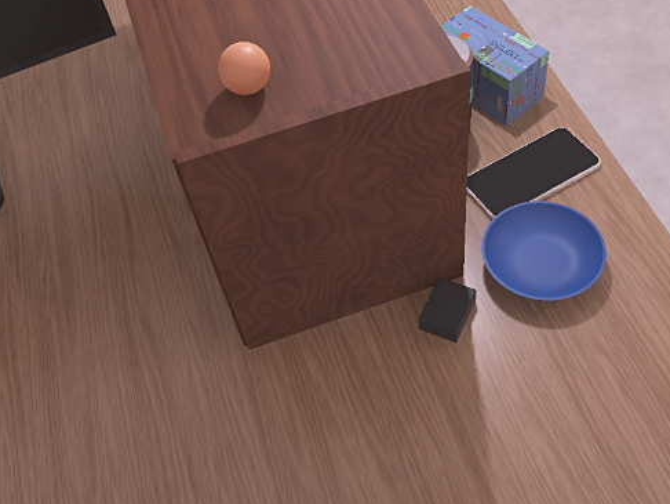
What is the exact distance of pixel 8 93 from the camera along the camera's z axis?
1112 millimetres

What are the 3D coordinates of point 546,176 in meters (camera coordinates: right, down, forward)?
(0.233, -0.084, 0.925)

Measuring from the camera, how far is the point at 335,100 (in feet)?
2.094

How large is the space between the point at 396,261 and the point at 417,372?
0.108 m

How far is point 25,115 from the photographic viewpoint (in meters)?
1.083

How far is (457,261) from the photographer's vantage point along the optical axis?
846mm

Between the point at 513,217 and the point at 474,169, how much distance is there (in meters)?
0.093

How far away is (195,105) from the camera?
65.1 cm

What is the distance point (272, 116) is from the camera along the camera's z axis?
635 mm

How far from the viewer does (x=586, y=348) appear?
809 millimetres

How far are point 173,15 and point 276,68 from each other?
121 millimetres

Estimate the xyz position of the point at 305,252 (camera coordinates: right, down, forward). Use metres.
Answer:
(-0.026, 0.000, 0.751)

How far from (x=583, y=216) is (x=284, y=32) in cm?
37.6

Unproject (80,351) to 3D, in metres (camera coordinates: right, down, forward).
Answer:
(-0.263, 0.102, 0.867)

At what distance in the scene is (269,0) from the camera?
71.7 cm

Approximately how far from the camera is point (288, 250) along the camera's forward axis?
2.433ft
